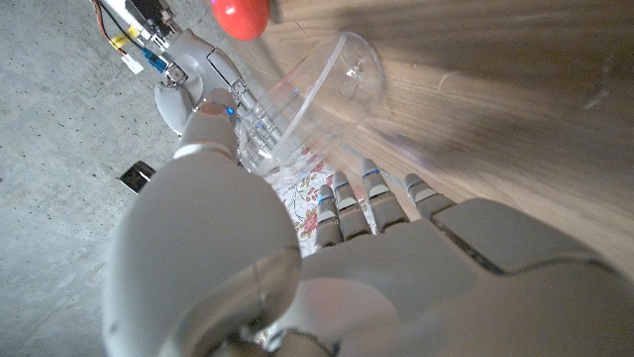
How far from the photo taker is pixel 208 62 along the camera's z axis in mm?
316

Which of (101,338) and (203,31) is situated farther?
(101,338)

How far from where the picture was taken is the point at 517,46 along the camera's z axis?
0.273 feet

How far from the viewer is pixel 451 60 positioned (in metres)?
0.110

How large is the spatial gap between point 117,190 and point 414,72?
0.975m

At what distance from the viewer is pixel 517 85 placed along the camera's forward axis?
0.093 metres

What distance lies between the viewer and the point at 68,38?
556 mm

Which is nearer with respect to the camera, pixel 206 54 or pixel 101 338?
pixel 206 54

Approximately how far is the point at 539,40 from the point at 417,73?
0.201ft

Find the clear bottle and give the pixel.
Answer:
(316, 88)

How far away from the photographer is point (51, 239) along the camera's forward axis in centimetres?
74.3

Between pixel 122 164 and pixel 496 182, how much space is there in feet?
3.150

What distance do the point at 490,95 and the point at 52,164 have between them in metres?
1.018

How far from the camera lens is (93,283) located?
882 millimetres

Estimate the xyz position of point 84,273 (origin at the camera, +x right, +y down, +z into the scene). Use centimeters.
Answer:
(-87.3, 31.3, 84.6)

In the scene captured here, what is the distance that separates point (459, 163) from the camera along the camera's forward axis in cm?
16.1

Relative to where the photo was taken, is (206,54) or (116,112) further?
(116,112)

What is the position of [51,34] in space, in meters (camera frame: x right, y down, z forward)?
(-0.638, -0.337, 0.540)
